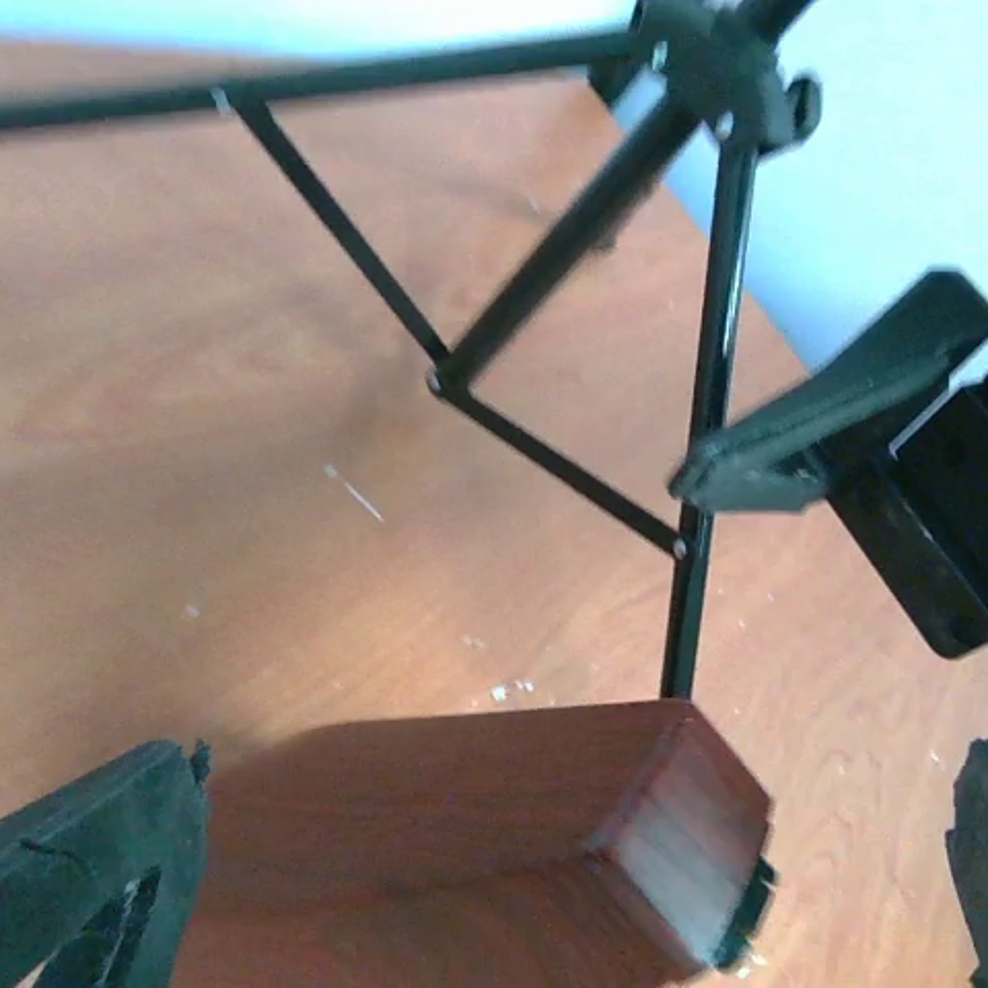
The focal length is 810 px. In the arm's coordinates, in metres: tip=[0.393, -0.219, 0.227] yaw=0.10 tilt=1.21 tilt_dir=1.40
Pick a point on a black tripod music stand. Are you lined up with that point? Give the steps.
Black tripod music stand: pixel (715, 52)
Going straight down, the gripper lands at: (328, 912)
Error right in the picture ~ 0.045 m
Error up in the picture ~ 0.239 m
Picture right, in the arm's axes = (cos(yaw), sin(yaw)) = (cos(0.10), sin(0.10)) = (0.995, 0.100)
Picture up, in the arm's axes = (-sin(yaw), cos(yaw)) = (-0.100, 0.995)
Move = error right * picture right + error up * picture up = 0.045 * (0.995, 0.100) + 0.239 * (-0.100, 0.995) = (0.021, 0.242) m
Target = tip + move = (0.393, -0.219) + (0.021, 0.242) = (0.414, 0.023) m
Length of the move = sqrt(0.021**2 + 0.242**2) = 0.243 m
Lined up (within 0.02 m)? 0.243 >= 0.02, so no
